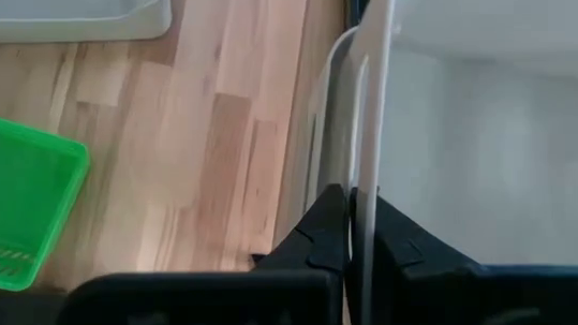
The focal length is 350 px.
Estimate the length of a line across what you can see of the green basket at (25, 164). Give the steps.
Actual size ≈ 12.2 cm
Edge pixels: (26, 128), (26, 286)
Size in pixels = 286 − 128 = 158 px
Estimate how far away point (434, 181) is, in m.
0.165
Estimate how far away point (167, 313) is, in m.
0.036
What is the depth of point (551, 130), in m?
0.186
